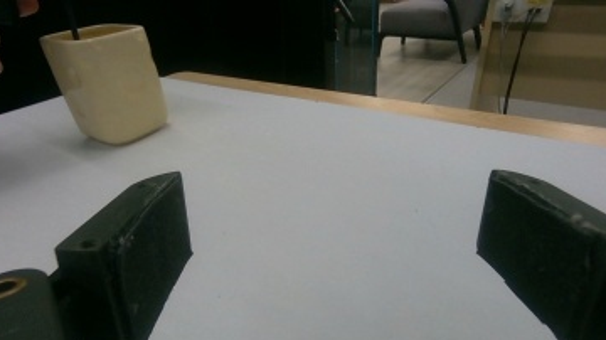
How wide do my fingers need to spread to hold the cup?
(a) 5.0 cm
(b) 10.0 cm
b
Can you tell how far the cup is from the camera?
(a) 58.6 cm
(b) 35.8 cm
b
